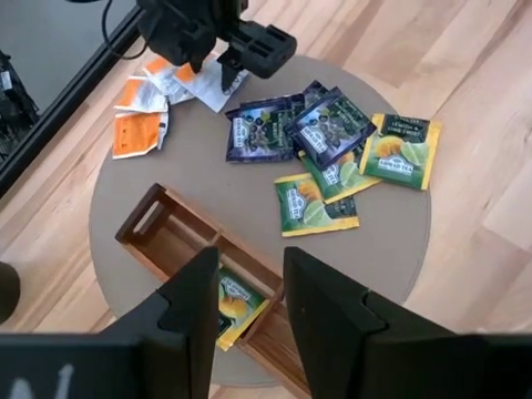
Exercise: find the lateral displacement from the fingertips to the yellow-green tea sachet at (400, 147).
17.1 cm right

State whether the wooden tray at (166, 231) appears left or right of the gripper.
left

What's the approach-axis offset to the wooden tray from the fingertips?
27.0 cm

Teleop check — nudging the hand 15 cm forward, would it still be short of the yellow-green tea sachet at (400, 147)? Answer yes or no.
yes

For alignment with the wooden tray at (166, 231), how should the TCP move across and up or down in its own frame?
7.1 cm left, 11.2 cm down

